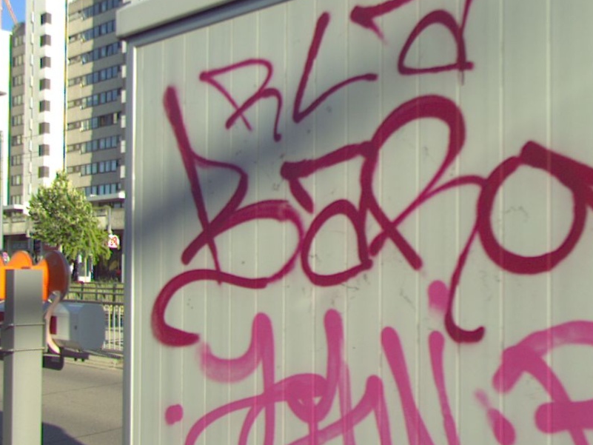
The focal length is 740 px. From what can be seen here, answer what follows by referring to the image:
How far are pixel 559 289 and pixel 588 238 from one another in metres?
46.5

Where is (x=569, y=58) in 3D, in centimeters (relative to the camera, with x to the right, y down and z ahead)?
(47, -28, 130)

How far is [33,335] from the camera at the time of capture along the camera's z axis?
12522 mm

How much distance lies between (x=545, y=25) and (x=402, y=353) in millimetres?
8029

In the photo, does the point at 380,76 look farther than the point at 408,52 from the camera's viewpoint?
No

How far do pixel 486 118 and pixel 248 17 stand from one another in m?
0.70

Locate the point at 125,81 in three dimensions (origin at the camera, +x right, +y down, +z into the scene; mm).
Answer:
(-520, -412, 2249)

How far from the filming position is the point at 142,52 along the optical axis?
2.05 m

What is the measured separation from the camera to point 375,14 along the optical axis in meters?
1.64

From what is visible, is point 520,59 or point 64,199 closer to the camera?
point 520,59

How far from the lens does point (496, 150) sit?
4.45ft

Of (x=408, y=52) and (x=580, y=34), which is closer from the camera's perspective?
(x=580, y=34)

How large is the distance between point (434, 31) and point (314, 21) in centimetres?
28

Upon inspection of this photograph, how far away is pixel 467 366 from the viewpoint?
30.7ft

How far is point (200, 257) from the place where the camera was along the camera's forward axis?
2.04m

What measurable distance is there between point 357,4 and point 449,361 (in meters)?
8.24

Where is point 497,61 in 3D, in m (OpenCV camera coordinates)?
(0.42, -0.33, 1.57)

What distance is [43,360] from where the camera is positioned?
11.0 metres

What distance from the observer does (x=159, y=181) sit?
1960mm

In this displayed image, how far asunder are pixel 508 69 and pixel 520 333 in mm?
16763

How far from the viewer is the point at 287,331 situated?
876 cm

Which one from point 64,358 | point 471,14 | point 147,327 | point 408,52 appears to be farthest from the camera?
point 147,327

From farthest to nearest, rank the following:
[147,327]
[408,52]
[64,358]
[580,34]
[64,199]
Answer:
[64,199], [147,327], [64,358], [408,52], [580,34]
